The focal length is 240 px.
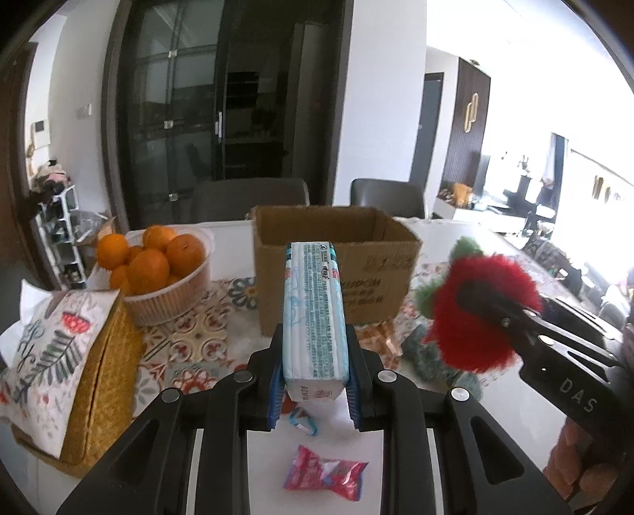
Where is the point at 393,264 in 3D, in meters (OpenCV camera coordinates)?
(0.111, -0.007, 0.329)

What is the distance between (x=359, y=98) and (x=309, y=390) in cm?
164.6

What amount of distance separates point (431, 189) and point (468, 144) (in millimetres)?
830

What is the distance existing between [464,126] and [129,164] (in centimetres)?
341.8

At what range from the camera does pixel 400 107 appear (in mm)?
1329

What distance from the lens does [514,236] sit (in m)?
2.922

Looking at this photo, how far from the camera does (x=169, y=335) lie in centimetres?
33.0

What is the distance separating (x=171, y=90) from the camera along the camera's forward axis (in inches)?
39.47

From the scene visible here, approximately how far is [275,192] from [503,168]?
12.052 ft

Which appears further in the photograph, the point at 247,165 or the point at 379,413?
the point at 247,165

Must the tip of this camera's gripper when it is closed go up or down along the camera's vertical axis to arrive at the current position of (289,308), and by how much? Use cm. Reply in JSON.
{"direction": "up", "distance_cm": 1.8}

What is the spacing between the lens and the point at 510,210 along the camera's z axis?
291.3cm

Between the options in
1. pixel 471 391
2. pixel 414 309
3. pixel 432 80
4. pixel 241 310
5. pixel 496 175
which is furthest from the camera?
pixel 496 175

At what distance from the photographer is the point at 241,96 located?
1.853 metres

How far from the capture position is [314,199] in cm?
181.3

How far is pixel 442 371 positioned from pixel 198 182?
1636 mm

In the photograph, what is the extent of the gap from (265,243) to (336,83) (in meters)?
1.378

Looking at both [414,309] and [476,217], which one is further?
[476,217]

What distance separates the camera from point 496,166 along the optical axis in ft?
8.269

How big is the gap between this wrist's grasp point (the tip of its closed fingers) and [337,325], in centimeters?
3.8

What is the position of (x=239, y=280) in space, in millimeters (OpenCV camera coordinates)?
(-146, 22, 464)

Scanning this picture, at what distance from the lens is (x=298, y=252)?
0.120m

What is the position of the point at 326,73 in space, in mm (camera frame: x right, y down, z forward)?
(86, -1349, 1275)

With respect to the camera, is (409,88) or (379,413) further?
(409,88)

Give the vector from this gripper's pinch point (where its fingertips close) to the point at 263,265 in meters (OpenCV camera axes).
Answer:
(-0.059, -0.039, 0.149)

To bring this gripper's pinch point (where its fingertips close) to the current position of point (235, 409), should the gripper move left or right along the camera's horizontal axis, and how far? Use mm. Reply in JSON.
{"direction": "left", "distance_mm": 24}

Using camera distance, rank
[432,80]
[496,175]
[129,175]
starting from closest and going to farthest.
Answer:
1. [129,175]
2. [432,80]
3. [496,175]
